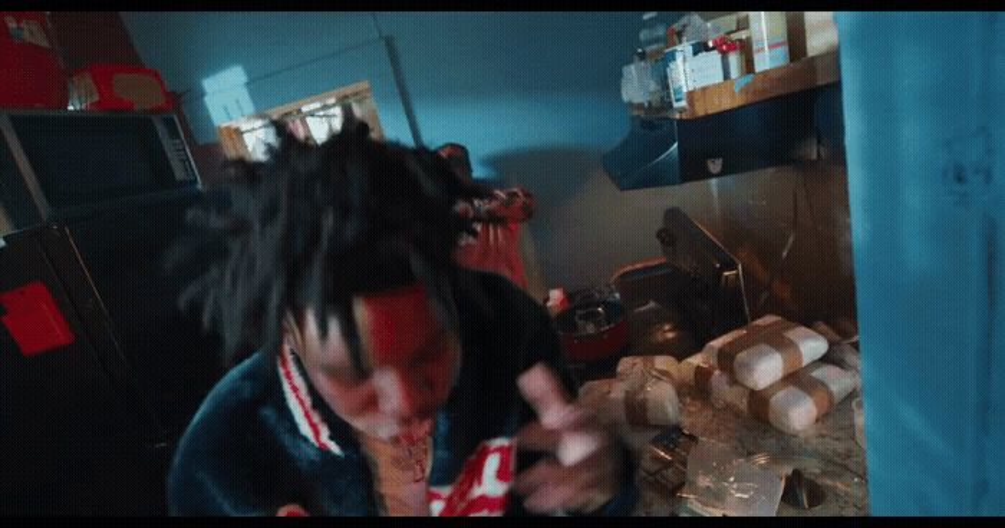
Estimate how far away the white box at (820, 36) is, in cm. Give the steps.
Edge pixels: (820, 11), (820, 53)
True span ~ 6.8 cm
Span in the image = 53 - 11 = 42 px
Focal length ~ 470 px
Distance from the camera = focal length * true span / span in the image = 470 * 6.8 / 42 = 76.1 cm
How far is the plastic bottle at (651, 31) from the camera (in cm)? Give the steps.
Edge pixels: (653, 11), (653, 49)
True span ~ 13.4 cm
Span in the image = 49 - 11 = 38 px
Distance from the camera = focal length * true span / span in the image = 470 * 13.4 / 38 = 165.7 cm
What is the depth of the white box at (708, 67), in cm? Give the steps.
Edge pixels: (705, 51), (705, 86)
True span ~ 6.5 cm
Span in the image = 86 - 51 = 35 px
Distance from the camera = focal length * true span / span in the image = 470 * 6.5 / 35 = 87.3 cm
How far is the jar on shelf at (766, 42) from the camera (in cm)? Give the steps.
Edge pixels: (763, 11), (769, 69)
True span ~ 9.9 cm
Span in the image = sqrt((769 - 763)**2 + (69 - 11)**2) = 58 px
Distance from the camera = focal length * true span / span in the image = 470 * 9.9 / 58 = 80.2 cm
